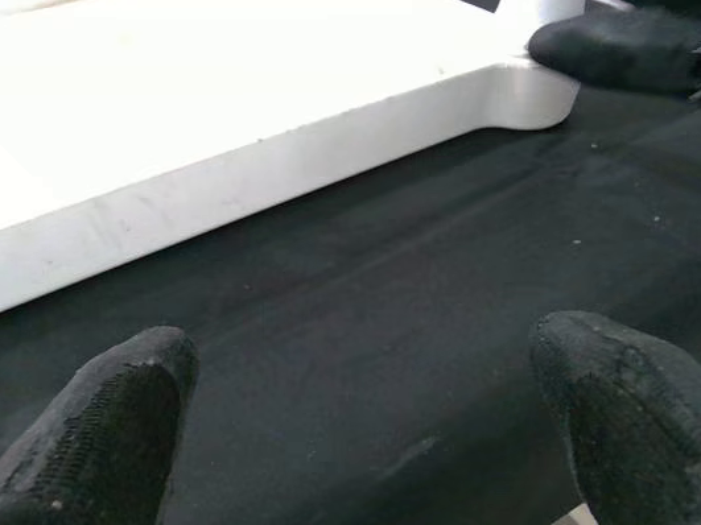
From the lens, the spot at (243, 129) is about 26.4 cm away.
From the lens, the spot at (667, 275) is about 23.5 cm away.
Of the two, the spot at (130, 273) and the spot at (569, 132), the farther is the spot at (569, 132).
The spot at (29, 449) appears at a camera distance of 6.1 cm.
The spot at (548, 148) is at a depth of 30.4 cm.
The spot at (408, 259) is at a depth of 24.0 cm.
